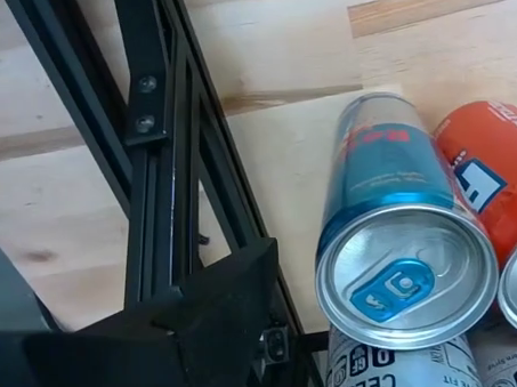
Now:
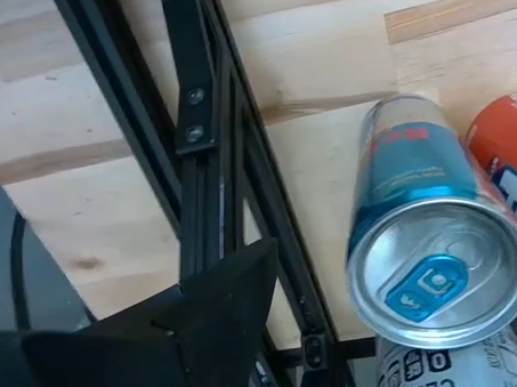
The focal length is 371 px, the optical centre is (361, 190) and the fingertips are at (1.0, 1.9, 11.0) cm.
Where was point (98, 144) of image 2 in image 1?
[49, 131]
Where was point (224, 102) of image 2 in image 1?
[179, 91]
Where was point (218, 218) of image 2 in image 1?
[169, 210]
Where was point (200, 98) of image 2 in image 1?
[152, 87]
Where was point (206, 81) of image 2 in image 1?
[158, 69]
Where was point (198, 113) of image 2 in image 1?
[149, 102]
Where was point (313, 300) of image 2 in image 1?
[275, 293]
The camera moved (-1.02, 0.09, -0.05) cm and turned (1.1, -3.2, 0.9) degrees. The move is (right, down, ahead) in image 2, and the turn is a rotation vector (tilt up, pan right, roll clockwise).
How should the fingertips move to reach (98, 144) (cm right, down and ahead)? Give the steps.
Same point in image 1: (49, 131)
Lens distortion: small, but the shift is too small to rely on once the turn is undone
Depth ≈ 23.6 cm
Right of the camera ≈ -16.9 cm
Down from the camera ≈ -3.0 cm
From the fingertips = (right, down, depth) − fingertips = (-16.9, -3.0, 23.6) − (1.0, 1.9, 11.0) = (-17.9, -4.9, 12.6) cm
Between the fingers? no
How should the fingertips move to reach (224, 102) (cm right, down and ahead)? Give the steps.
Same point in image 1: (179, 91)
Lens distortion: small
Corrected for the turn = (179, 91) rotated by (-1.1, 3.2, -0.9) degrees = (203, 104)
Shift in x = 203 − 224 = -21 px
Pixels from centre = 203 − 361 = -158 px
Depth = (focal length × move right − pixels from centre × move ahead) / shift = (371 × (-1.02) − (-158) × (-0.05)) / (-21) = (-378.42 − 7.9) / (-21) = -386.32 / (-21) = 18.4 cm
Right of the camera = (x − centre x) × depth / focal length = (224 − 361) × 18.4 / 371 = -6.8 cm
Down from the camera = (y − centre y) × depth / focal length = (102 − 190) × 18.4 / 371 = -4.4 cm
From the fingertips = (right, down, depth) − fingertips = (-6.8, -4.4, 18.4) − (1.0, 1.9, 11.0) = (-7.8, -6.3, 7.4) cm
Between the fingers? no
